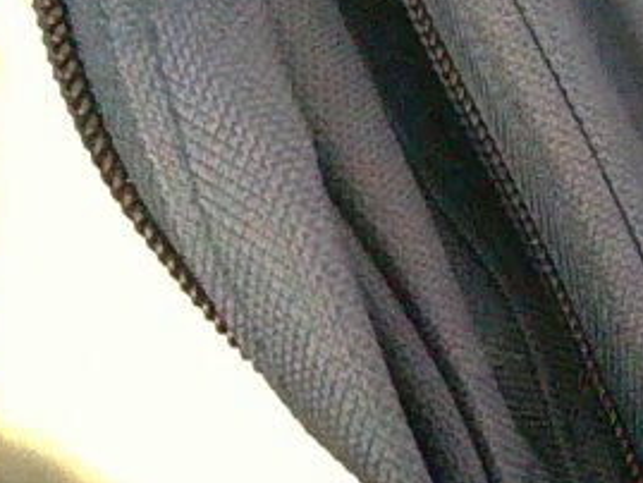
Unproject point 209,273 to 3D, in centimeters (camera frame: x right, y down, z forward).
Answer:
(-0.9, 0.3, 8.4)

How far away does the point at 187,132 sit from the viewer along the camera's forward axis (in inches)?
3.34

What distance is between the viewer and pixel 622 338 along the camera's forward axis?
9.1cm

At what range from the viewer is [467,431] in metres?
0.088

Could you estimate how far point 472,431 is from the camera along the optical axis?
88mm

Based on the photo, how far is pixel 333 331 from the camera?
0.083 m

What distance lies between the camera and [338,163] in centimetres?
9.8

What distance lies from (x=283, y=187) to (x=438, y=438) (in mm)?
27

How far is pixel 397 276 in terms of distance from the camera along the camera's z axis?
9.3 cm

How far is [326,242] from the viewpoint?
0.085m

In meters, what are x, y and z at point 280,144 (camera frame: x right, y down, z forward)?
(-0.003, -0.009, 0.087)

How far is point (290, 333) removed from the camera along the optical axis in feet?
0.272

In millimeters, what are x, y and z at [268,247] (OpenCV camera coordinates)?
(-4, 0, 84)
